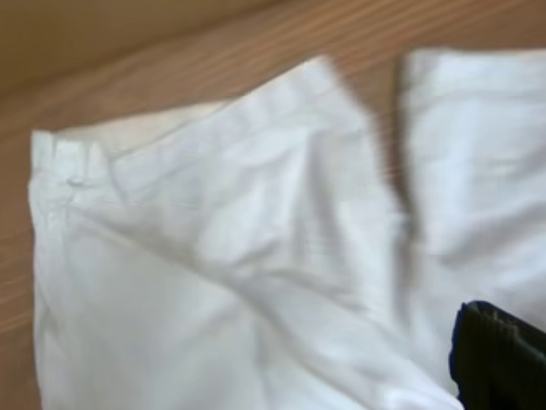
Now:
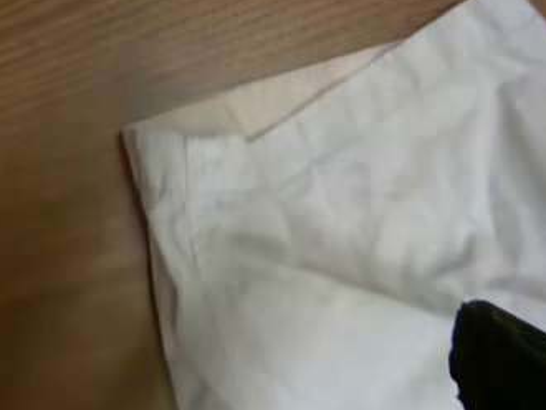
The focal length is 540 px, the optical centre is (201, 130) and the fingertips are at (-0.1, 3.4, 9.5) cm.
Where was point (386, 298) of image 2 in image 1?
[199, 275]
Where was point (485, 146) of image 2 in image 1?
[295, 177]
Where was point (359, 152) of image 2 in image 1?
[198, 172]
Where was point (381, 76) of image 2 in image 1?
[223, 120]
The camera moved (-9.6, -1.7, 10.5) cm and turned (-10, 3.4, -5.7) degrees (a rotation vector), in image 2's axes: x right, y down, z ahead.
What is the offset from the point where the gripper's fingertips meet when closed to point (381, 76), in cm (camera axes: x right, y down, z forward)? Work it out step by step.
Same point in image 1: (223, 120)
Lens distortion: small
Corrected for the turn = (223, 120) rotated by (10, -3.4, 5.7) degrees = (197, 25)
Parallax in x = 197 − 381 = -184 px
Pixels from centre = 197 − 201 = -4 px
Depth = (focal length × move right − pixels from centre × move ahead) ÷ parallax = (540 × (-9.6) − (-4) × 10.5) ÷ (-184) = (-5184 − (-42)) ÷ (-184) = -5142 ÷ (-184) = 27.9 cm
Right of the camera = (x − centre x) × depth ÷ focal length = (381 − 201) × 27.9 ÷ 540 = 9.3 cm
Down from the camera = (y − centre y) × depth ÷ focal length = (76 − 130) × 27.9 ÷ 540 = -2.8 cm
From the fingertips = (right, down, depth) − fingertips = (9.3, -2.8, 27.9) − (-0.1, 3.4, 9.5) = (9.4, -6.2, 18.4) cm
Between the fingers? no
